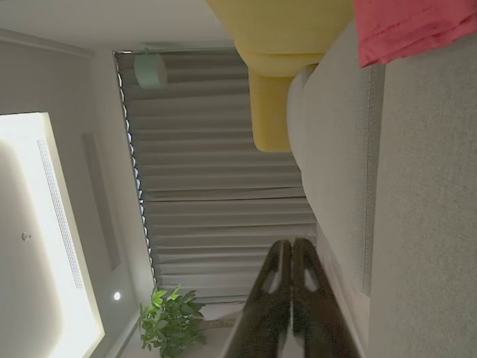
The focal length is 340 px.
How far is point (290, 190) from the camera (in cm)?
373.4
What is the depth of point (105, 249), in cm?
352.6
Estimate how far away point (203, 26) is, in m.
2.244
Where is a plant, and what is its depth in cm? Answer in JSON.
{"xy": [171, 317], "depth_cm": 331.4}
